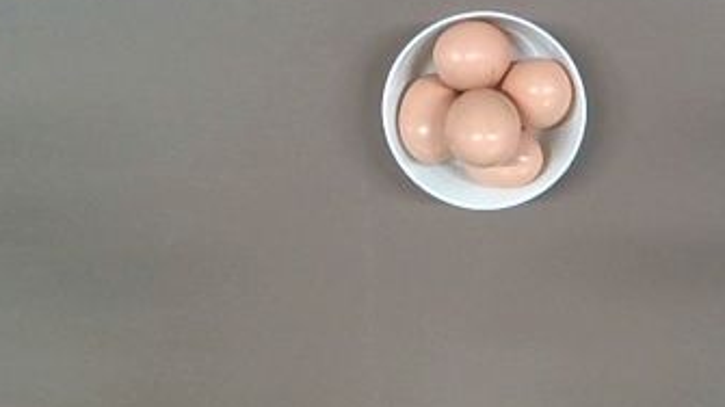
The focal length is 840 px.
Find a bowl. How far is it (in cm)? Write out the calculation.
Position in the image: (444, 180)
Endpoints: (381, 110), (585, 110)
Apparent size = 585 - 381 = 204 px
Actual size ~ 12.0 cm
Depth = focal length * actual size / apparent size = 840 * 12.0 / 204 = 49.4 cm
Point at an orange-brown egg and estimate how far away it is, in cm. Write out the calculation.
Position in the image: (429, 98)
Endpoints: (420, 160), (431, 76)
Apparent size = sqrt((431 - 420)**2 + (160 - 76)**2) = 85 px
Actual size ~ 5.0 cm
Depth = focal length * actual size / apparent size = 840 * 5.0 / 85 = 49.4 cm
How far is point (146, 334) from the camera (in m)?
0.60
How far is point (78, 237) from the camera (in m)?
0.58
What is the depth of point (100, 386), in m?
0.61
